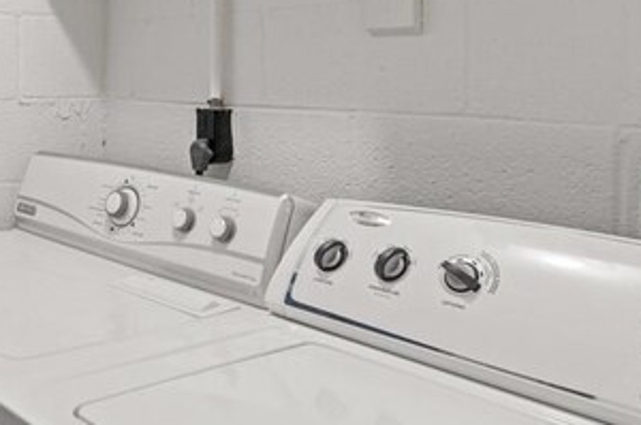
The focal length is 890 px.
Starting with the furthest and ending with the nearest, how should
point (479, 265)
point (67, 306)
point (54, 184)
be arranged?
point (54, 184)
point (67, 306)
point (479, 265)

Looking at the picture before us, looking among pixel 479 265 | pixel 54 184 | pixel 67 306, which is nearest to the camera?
pixel 479 265

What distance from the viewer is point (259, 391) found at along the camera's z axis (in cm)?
101

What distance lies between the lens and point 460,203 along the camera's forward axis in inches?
55.9

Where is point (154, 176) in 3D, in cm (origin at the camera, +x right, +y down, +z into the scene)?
(-31, -7, 166)

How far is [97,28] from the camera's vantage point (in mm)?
2115

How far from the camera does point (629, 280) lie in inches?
39.7

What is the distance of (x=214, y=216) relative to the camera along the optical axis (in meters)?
1.49

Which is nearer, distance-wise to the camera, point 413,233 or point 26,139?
point 413,233

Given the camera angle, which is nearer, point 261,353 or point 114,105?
point 261,353

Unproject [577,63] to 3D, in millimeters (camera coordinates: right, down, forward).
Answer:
(355, -209, 1282)

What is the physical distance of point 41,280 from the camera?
152 centimetres

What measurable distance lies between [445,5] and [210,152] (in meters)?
0.58

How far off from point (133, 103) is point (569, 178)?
112cm

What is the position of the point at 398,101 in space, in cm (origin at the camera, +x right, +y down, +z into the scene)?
(13, -18, 150)

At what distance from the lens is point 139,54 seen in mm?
2037

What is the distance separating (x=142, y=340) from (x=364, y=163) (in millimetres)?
554

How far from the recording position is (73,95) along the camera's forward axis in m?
2.08

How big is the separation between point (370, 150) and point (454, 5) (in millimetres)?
283

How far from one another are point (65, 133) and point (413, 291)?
1.21 m

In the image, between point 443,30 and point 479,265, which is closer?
point 479,265

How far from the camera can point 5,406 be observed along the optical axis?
3.09 feet

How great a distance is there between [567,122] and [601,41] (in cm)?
12
